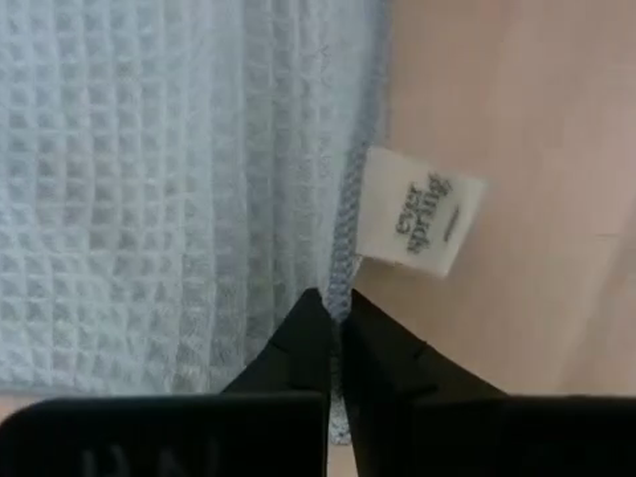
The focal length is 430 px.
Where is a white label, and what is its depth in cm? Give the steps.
Pixel: (419, 203)
Edge pixels: (360, 198), (466, 232)
Apparent span = √((466 − 360)² + (232 − 198)²) = 111 px
Real span ≈ 2.9 cm
Depth = focal length × real span / apparent span = 430 × 2.9 / 111 = 11.2 cm
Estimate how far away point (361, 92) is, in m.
0.11
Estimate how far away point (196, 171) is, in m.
0.12
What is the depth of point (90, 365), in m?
0.12
